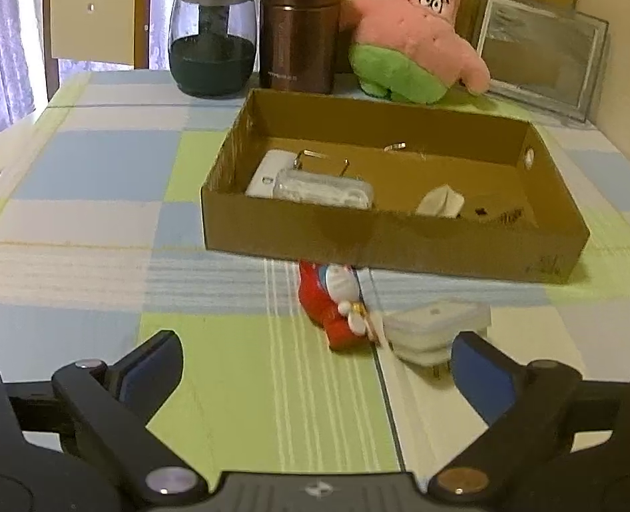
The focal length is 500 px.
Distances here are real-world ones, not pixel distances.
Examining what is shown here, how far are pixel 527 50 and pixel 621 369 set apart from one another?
535 mm

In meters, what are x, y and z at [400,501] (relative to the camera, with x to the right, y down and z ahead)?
(0.011, 0.032, 0.059)

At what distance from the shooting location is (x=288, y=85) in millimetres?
656

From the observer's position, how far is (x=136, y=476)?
0.06 m

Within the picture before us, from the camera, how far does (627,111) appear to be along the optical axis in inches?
24.57

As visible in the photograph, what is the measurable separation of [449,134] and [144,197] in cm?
35.0

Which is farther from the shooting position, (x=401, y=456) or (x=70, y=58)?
(x=70, y=58)

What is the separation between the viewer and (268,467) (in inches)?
11.29

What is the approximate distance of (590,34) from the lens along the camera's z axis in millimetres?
629

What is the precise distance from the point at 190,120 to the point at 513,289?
0.43 meters

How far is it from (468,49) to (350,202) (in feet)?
1.25

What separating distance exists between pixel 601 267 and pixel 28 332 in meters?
0.53

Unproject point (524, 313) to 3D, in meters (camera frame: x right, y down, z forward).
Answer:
(0.179, 0.051, 0.398)

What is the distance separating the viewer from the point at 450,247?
1.318 ft

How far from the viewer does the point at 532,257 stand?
0.40 metres

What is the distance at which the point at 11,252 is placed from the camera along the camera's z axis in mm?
395

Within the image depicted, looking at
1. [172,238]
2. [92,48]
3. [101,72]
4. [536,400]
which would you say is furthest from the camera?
[92,48]

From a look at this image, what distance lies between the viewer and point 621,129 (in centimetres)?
64.2

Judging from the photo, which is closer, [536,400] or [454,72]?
[536,400]

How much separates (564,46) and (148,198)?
0.64 meters

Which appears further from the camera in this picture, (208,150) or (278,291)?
(208,150)

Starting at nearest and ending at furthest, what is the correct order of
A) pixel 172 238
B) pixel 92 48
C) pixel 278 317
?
pixel 278 317 < pixel 172 238 < pixel 92 48

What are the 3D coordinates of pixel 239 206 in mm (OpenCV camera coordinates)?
(-60, -39, 391)
